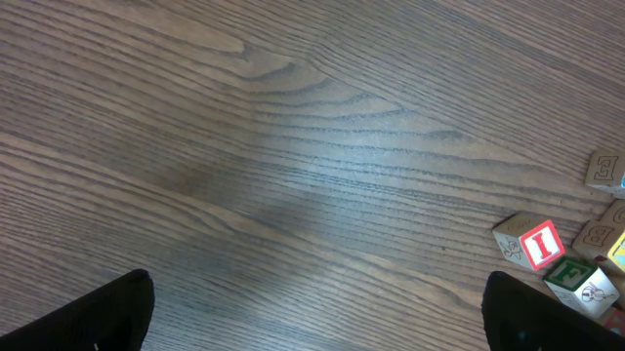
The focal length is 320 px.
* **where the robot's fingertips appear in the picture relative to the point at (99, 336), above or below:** above
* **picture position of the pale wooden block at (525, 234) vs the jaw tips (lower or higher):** higher
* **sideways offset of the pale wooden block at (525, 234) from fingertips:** right: 16.0 cm
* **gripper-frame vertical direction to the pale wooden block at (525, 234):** down
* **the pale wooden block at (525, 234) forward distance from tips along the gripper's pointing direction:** 12.2 cm
